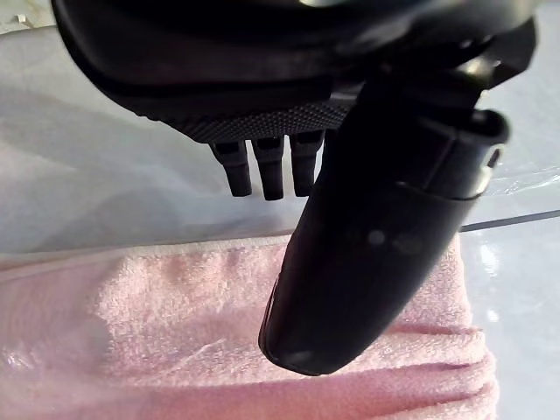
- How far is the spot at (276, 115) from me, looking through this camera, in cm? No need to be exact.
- ~7 cm
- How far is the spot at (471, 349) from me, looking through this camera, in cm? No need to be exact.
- ~18 cm
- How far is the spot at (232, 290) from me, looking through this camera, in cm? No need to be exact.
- ~17 cm
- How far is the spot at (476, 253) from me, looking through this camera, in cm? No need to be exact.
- ~26 cm
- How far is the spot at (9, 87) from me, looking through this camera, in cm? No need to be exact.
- ~21 cm
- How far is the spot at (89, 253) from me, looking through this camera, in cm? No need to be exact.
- ~16 cm
